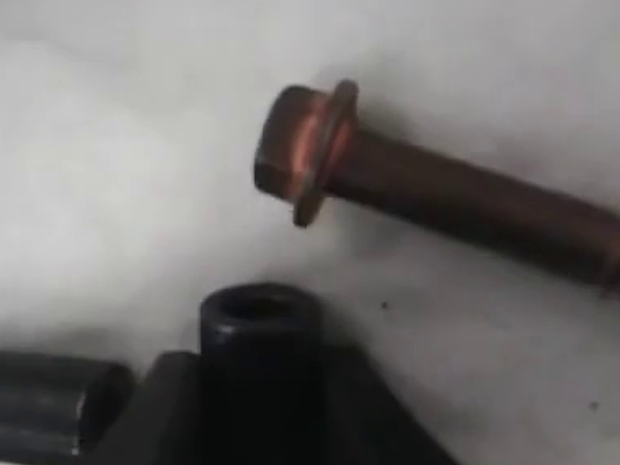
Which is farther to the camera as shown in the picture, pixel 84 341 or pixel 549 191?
pixel 84 341

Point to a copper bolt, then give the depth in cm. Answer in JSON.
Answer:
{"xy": [467, 208], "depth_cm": 10.4}

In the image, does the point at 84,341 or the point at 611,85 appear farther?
the point at 84,341

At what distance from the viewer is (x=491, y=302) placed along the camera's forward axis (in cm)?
11.5

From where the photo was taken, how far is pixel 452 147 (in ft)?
0.37

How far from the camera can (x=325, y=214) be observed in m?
0.12

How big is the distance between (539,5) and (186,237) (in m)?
0.06

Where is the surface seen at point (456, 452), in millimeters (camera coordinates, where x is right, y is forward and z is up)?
(21, 121, -32)

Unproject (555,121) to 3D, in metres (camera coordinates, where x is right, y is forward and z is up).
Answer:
(0.032, 0.108, 0.015)

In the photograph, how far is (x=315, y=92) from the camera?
0.346 ft

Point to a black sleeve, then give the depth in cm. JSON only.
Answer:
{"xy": [258, 351], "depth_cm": 10.3}

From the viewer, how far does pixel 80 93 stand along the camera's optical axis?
0.408 ft

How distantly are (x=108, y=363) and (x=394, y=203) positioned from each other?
0.182 feet

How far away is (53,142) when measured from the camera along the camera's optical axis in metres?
0.13

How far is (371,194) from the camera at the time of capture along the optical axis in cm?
10.6

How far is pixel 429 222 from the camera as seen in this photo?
0.349 feet

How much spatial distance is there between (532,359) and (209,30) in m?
0.07

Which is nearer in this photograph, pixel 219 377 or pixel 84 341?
pixel 219 377

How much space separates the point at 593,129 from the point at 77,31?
3.03 inches
